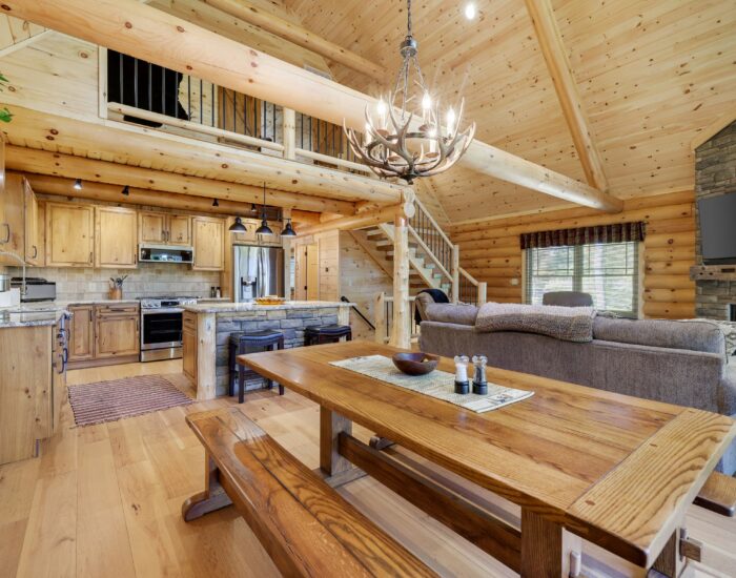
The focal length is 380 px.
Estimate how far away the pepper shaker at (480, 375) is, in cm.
161.6
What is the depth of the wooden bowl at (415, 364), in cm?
185.1
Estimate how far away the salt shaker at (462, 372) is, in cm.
161.4
